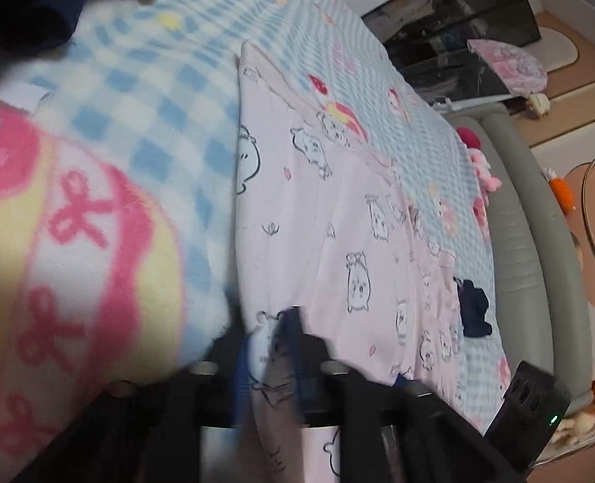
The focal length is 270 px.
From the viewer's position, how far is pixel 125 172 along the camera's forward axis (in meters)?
0.079

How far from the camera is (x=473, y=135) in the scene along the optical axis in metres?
1.003

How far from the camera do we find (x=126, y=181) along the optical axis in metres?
0.078

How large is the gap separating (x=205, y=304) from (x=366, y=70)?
26.67 inches

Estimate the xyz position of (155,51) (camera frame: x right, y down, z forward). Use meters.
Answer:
(-0.075, -0.106, 0.109)

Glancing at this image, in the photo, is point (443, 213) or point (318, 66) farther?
point (443, 213)

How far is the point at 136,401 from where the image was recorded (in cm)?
5.6

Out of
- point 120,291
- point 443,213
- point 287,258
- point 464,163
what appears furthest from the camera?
point 464,163

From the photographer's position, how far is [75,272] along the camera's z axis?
0.059m

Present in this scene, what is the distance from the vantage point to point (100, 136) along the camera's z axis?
75 mm

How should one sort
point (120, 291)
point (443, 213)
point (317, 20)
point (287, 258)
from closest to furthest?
point (120, 291) → point (287, 258) → point (317, 20) → point (443, 213)

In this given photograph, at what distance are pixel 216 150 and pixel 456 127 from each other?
1.500 meters

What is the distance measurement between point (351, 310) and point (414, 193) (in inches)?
13.40

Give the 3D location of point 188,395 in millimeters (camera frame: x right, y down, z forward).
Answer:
(-29, 42, 61)

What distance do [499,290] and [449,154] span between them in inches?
20.77

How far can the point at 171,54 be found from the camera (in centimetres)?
11.8

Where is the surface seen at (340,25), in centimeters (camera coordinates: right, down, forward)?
(15.1, -65.3, 63.3)

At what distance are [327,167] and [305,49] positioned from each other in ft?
0.757

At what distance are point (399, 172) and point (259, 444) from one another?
407 millimetres

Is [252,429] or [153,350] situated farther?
[252,429]

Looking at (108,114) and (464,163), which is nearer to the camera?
(108,114)

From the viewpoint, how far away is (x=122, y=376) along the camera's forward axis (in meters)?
0.062

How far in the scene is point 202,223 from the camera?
0.100 m
